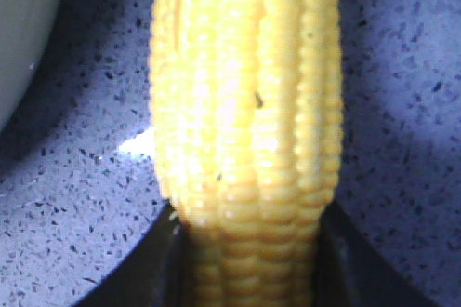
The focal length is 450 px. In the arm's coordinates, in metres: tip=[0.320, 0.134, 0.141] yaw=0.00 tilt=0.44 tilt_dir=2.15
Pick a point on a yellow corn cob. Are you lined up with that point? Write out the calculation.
Yellow corn cob: at (247, 110)
Going straight down, the gripper lands at: (244, 229)
Gap right in the picture ≈ 0.009 m
Gap up in the picture ≈ 0.031 m
Picture right, in the arm's axes = (cos(yaw), sin(yaw)) = (cos(0.00), sin(0.00)) = (1.000, 0.000)
Picture up, in the arm's axes = (-sin(yaw), cos(yaw)) = (0.000, 1.000)
Move = gap right × picture right + gap up × picture up = 0.009 × (1.000, 0.000) + 0.031 × (0.000, 1.000) = (0.009, 0.031) m
Goal = tip + move = (0.320, 0.134) + (0.009, 0.031) = (0.329, 0.165) m
Distance to move = √(0.009² + 0.031²) = 0.032 m
Lined up (within 0.02 m)? 0.032 ≥ 0.02, so no
